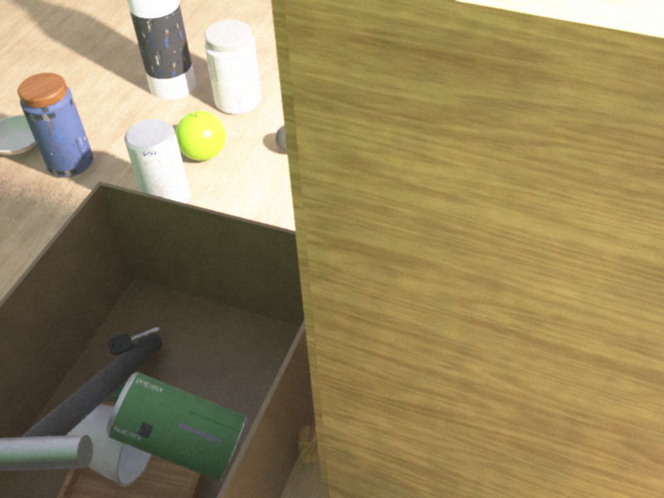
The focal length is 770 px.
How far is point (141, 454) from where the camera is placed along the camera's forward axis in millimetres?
823

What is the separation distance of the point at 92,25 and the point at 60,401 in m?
0.804

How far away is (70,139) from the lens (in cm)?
109.1

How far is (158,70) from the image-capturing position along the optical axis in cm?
121.4

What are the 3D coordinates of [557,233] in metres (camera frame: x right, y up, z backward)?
(0.111, 0.008, -0.378)

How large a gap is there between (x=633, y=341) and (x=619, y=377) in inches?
1.36

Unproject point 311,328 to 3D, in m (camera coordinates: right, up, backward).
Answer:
(-0.014, -0.055, -0.535)

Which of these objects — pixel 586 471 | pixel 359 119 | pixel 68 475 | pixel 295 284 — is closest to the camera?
pixel 359 119

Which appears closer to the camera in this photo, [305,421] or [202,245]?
[305,421]

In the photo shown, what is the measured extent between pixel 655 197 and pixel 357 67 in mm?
145

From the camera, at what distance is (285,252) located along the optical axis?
0.843 m

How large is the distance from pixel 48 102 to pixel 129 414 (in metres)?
0.519

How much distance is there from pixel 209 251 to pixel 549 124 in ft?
1.996

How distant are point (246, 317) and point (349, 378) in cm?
41.3

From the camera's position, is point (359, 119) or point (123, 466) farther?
point (123, 466)

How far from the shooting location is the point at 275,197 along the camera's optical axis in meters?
1.095

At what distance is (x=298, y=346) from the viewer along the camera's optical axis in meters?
0.724

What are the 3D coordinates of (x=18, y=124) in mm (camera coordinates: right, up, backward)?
(-492, 195, -1211)

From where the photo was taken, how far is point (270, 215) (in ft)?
3.516

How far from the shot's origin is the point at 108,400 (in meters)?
0.879

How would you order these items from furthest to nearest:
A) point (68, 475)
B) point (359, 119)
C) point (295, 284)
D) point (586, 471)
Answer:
point (295, 284) → point (68, 475) → point (586, 471) → point (359, 119)

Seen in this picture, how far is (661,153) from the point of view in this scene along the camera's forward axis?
1.059 feet

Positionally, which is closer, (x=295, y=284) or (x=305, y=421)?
(x=305, y=421)
